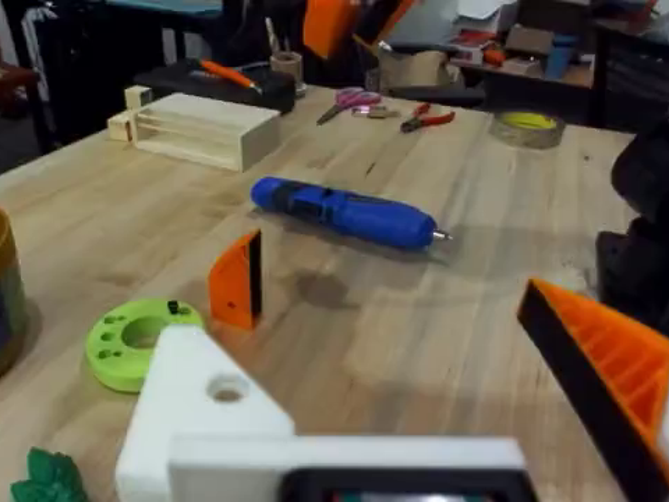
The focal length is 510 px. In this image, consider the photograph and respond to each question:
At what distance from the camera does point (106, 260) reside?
0.482 meters

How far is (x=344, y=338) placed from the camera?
417 millimetres

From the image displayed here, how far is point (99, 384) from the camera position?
0.354m

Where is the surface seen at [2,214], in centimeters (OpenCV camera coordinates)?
(-24.6, -2.8, 35.7)

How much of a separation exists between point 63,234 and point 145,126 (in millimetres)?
258

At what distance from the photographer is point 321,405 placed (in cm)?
35.7

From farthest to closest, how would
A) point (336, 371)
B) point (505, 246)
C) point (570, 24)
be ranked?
point (570, 24)
point (505, 246)
point (336, 371)

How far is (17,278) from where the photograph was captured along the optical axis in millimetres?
351

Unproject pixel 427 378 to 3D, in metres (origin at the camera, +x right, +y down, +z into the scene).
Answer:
(0.069, 0.096, 0.387)

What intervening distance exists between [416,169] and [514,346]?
348 mm

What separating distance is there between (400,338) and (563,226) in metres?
0.290

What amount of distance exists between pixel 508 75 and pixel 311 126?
1387 mm

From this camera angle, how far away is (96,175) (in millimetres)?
638

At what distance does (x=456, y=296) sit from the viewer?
477mm

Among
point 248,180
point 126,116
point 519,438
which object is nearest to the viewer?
point 519,438

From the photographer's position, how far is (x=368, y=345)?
412 mm

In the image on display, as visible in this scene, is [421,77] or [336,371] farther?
[421,77]

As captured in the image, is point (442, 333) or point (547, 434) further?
point (442, 333)

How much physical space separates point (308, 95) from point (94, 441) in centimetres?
80.0

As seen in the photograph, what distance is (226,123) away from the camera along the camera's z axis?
67.9 cm

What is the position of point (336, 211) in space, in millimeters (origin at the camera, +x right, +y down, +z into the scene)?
(2, -41, 529)

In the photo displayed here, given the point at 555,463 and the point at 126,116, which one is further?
the point at 126,116

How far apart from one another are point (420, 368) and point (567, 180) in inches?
17.40
